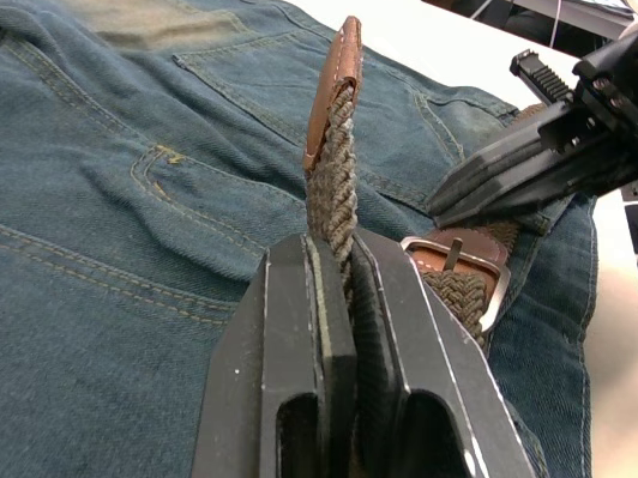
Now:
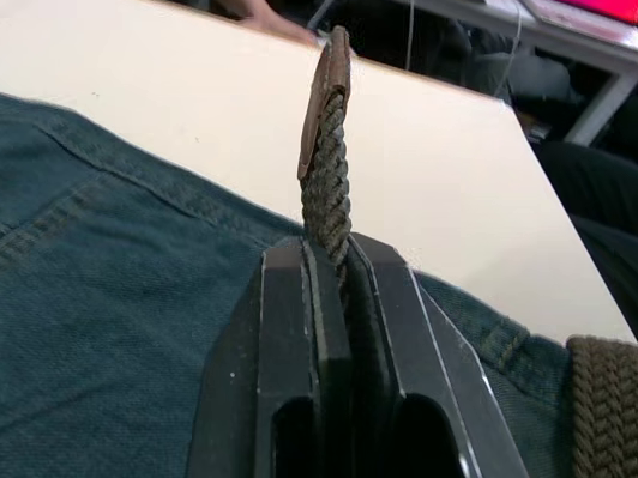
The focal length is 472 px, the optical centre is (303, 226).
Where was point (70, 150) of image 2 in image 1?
[294, 21]
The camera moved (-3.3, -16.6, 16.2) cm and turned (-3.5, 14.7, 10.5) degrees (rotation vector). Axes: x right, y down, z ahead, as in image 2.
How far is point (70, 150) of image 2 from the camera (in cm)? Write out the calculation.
Match in image 1: (294, 21)
Lens distortion: small
With the camera's turn undone = (294, 21) rotated by (3.5, -14.7, -10.5) degrees = (124, -9)
Shift in y = -9 − 150 = -159 px
Pixels from centre = -9 − 226 = -235 px
Depth = (focal length × move down − pixels from centre × move ahead) ÷ shift = (472 × (-16.6) − (-235) × 16.2) ÷ (-159) = (-7835.2 − (-3807)) ÷ (-159) = -4028.2 ÷ (-159) = 25.3 cm
